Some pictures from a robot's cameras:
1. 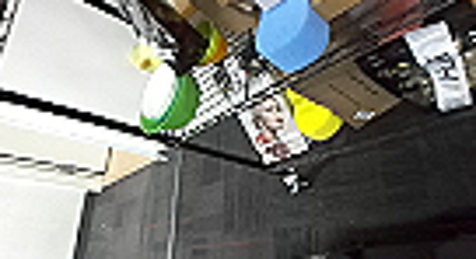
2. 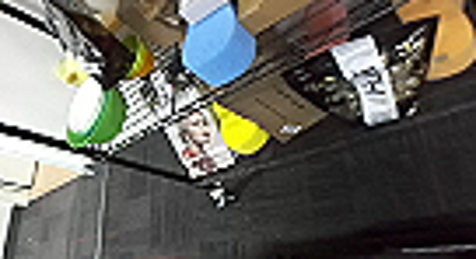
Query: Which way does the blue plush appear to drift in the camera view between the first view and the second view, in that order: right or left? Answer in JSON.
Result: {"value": "left"}
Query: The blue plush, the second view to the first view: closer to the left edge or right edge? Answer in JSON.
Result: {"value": "right edge"}
